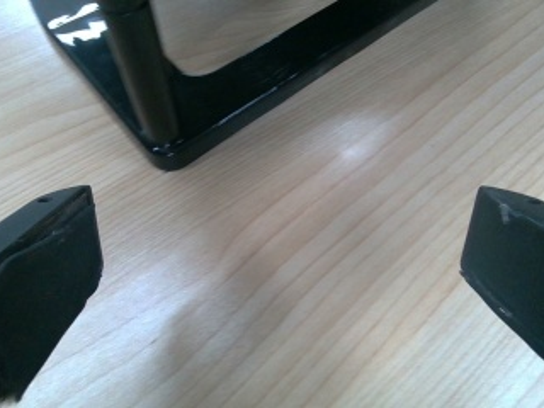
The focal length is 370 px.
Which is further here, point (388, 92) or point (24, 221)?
point (388, 92)

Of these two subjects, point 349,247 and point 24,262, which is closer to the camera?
point 24,262

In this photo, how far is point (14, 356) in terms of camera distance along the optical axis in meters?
0.061

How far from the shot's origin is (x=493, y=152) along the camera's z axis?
18.4 cm

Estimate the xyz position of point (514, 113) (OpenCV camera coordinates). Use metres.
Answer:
(0.126, -0.047, 0.195)

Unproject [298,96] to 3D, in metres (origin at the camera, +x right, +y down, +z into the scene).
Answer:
(0.014, -0.056, 0.192)

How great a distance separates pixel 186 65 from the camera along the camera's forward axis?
0.645 feet

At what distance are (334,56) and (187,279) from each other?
0.444 ft

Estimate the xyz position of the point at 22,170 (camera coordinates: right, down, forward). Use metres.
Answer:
(-0.115, -0.015, 0.165)

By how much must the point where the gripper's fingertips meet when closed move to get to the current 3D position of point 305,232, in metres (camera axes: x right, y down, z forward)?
(0.008, 0.010, 0.048)

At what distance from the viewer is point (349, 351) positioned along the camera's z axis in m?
0.140

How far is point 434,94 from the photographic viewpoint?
198mm

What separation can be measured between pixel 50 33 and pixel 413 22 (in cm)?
20.5

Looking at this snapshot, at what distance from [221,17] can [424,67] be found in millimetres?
118

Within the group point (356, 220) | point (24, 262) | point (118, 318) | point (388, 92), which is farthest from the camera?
point (388, 92)

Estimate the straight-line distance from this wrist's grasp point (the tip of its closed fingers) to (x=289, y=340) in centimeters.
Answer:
5.7

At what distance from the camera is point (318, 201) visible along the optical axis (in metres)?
0.166

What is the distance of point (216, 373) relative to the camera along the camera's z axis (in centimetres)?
13.4

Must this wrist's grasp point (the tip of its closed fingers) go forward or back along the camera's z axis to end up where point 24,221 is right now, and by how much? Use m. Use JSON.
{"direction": "back", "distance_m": 0.043}

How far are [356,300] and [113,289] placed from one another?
9.7 centimetres

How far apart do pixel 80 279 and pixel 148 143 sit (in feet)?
0.300

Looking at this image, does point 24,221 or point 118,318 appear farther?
point 118,318

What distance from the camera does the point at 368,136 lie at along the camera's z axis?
0.183 m

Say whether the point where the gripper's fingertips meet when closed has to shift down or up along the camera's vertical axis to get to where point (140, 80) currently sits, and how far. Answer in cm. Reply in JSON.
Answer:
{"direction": "up", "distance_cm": 4.6}

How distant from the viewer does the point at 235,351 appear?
137mm

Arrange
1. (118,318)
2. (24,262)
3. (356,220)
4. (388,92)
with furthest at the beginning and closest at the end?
(388,92) → (356,220) → (118,318) → (24,262)

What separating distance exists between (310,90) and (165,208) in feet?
0.316
